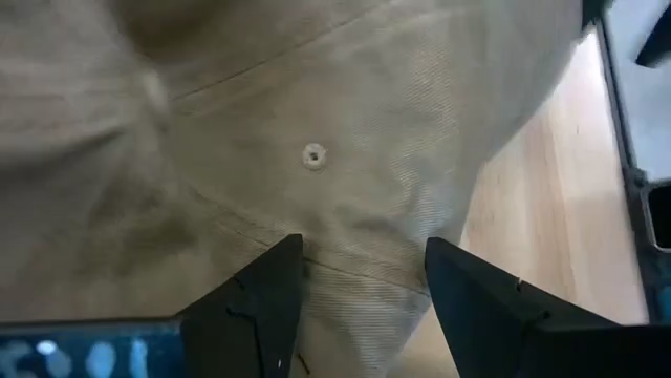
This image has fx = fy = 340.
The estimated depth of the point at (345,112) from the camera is 4.8 inches.
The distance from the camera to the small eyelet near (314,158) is 4.8 inches.
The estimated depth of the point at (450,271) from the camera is 3.5 inches.
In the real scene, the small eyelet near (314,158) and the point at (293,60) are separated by 1.5 inches, point to point.
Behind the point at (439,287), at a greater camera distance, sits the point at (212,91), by 1.8 inches.
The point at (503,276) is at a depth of 3.1 inches.
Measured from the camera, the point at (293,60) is 5.1 inches away.
